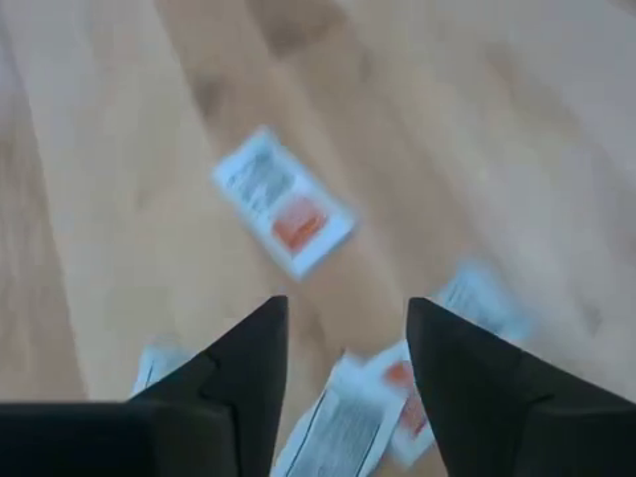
### What depth does the camera see the surface at (453, 37) at?
About 18.7 cm from the camera.

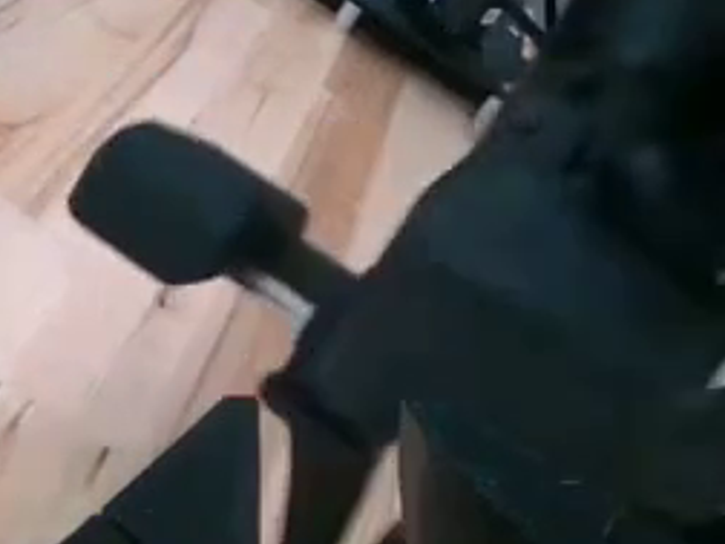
### What depth does the camera see the surface at (338, 533) at?
About 19.8 cm from the camera.

